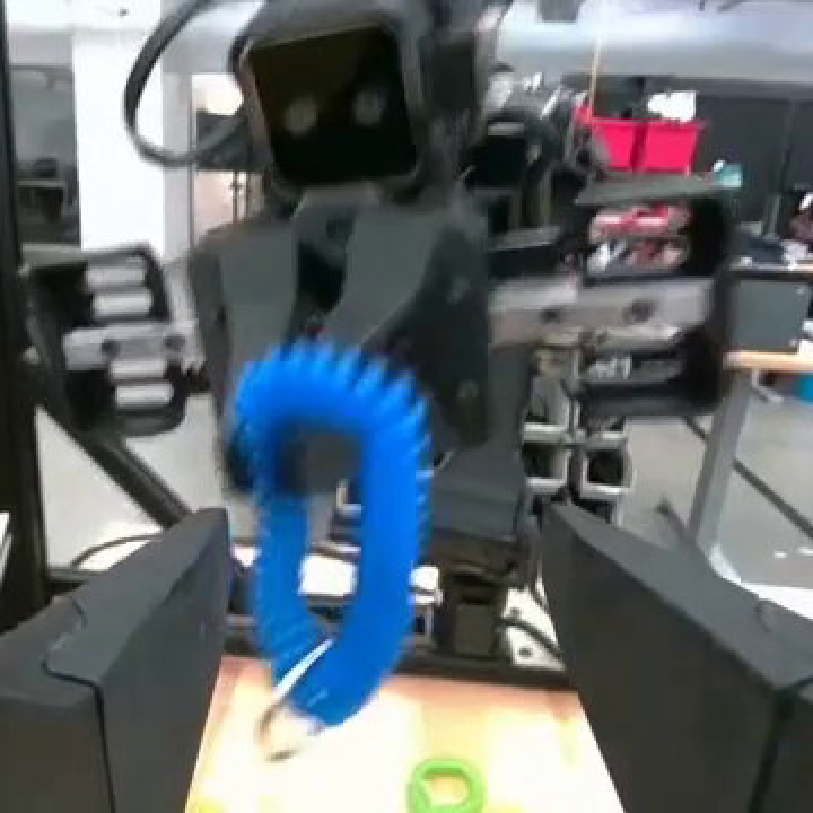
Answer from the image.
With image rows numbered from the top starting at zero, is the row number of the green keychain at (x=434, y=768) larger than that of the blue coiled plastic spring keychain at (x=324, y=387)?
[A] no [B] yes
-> B
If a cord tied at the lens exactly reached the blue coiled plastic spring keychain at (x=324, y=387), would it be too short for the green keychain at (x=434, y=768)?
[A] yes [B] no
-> A
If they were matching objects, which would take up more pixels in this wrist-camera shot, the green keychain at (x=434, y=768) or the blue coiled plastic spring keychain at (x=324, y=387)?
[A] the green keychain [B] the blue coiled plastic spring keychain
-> B
